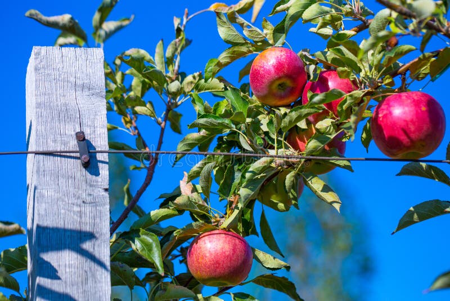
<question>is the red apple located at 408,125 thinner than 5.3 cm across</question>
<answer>no</answer>
